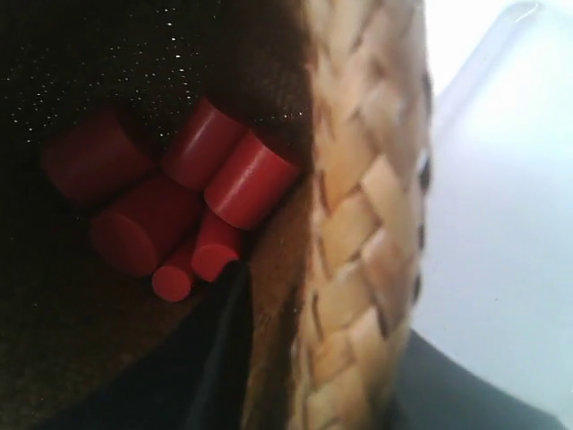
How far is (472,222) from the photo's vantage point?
30.7cm

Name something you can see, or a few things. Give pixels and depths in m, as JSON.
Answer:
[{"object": "tray", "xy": [501, 179], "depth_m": 0.310}]

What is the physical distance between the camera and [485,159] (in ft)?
1.031

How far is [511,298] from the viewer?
294 millimetres

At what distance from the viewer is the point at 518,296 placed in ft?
0.964

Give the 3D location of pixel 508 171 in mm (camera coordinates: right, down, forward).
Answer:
(156, -17, 311)

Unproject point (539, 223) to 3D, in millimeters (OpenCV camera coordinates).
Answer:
(172, 19, 302)

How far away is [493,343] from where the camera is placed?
0.950 feet

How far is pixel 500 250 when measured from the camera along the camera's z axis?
0.987ft

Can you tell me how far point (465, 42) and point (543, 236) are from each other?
0.152 meters

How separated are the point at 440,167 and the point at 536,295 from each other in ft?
0.340

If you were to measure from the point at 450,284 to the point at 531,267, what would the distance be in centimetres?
5.4

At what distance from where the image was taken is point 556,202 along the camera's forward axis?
0.995 feet

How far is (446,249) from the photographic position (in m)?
0.305

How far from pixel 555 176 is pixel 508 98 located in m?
0.064
